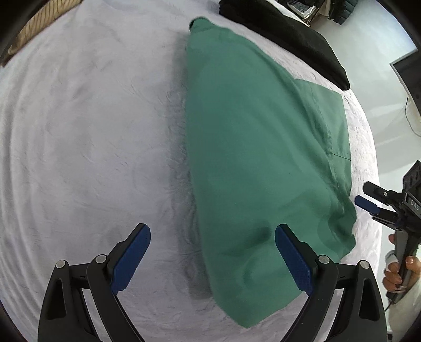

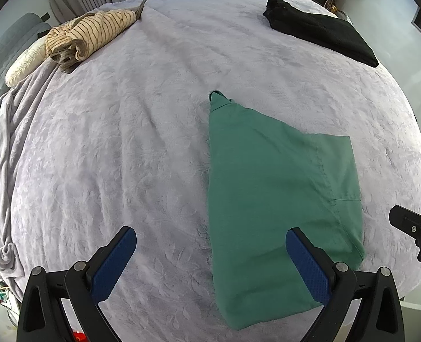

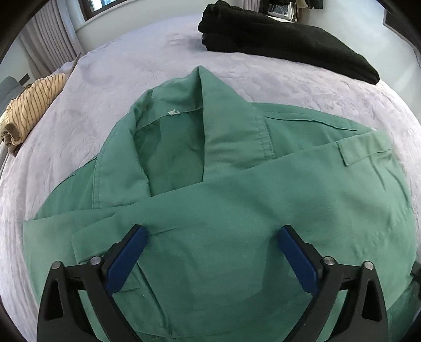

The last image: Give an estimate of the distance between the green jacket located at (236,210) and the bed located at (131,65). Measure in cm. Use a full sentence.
distance from the green jacket located at (236,210) to the bed located at (131,65) is roughly 39.8 cm
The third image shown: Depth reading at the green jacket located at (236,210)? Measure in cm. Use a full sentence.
Along the camera's viewing axis, the green jacket located at (236,210) is 10.3 cm out.
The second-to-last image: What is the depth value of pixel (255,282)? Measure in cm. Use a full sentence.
The depth at pixel (255,282) is 20.7 cm.
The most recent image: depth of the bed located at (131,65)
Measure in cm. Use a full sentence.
The estimated depth of the bed located at (131,65) from the camera is 28.1 cm.
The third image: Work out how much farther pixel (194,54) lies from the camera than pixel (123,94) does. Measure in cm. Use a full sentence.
From the camera, pixel (194,54) is more distant than pixel (123,94) by 4.2 cm.
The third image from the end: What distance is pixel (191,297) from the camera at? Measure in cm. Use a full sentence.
The depth of pixel (191,297) is 13.4 cm.
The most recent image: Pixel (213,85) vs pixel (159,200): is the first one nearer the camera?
No.
